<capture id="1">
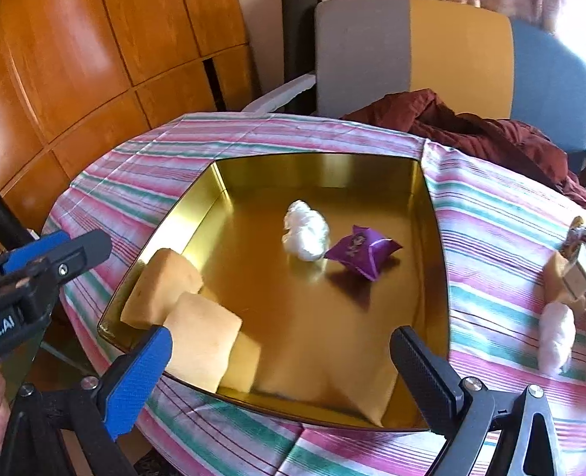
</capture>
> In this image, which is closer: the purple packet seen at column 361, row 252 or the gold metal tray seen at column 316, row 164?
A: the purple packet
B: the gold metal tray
A
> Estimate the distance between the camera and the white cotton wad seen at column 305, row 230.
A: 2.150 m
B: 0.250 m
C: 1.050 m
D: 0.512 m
B
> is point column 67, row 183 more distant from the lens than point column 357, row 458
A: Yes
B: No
A
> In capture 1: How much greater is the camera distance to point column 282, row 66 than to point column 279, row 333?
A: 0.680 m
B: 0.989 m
B
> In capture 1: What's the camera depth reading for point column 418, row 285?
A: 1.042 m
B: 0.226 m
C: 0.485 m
B
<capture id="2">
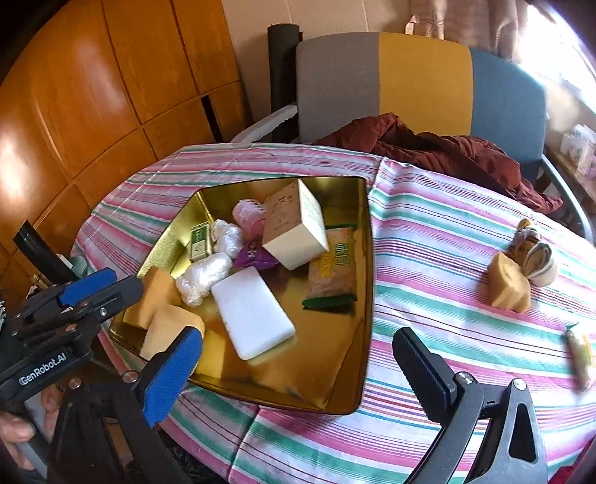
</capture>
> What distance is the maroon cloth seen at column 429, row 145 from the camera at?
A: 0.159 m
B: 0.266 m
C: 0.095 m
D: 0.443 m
D
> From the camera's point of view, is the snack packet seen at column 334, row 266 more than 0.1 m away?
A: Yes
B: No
A
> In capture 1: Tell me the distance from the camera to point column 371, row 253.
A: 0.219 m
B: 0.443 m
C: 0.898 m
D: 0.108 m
A
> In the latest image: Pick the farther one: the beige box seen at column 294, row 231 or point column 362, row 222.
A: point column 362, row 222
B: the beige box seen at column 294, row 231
A
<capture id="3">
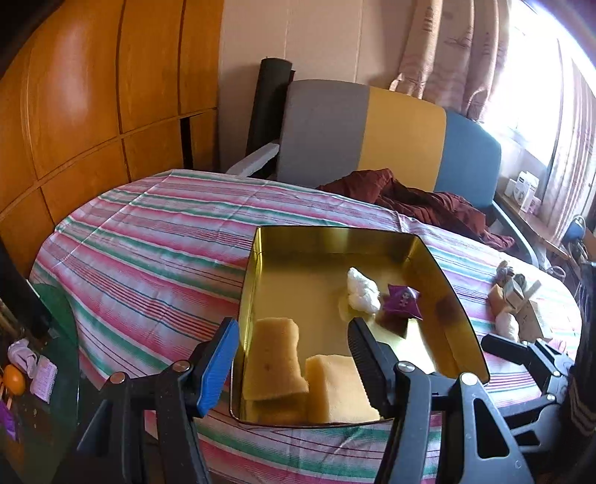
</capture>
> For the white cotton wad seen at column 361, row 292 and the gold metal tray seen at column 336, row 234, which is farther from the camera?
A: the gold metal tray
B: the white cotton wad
A
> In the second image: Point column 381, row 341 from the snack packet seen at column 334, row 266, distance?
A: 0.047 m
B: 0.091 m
B
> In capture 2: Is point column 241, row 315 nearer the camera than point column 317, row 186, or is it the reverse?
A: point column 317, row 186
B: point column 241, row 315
B
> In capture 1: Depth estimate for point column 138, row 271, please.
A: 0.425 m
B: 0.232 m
B
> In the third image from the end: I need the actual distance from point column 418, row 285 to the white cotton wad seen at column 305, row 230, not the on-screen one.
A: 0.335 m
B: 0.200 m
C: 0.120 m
C
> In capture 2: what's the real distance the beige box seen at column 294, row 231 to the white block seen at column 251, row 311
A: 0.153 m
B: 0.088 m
B
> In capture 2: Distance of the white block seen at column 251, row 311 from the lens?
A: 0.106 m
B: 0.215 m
B
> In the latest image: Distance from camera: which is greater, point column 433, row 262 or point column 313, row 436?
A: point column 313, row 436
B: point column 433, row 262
B
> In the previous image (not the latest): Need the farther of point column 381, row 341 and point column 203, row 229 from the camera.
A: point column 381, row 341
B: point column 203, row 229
B
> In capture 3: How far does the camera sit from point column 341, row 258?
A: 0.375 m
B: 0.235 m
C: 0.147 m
A
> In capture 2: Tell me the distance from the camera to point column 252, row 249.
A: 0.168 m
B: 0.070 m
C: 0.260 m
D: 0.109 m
C
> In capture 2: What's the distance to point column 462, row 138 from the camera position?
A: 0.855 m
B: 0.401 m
B
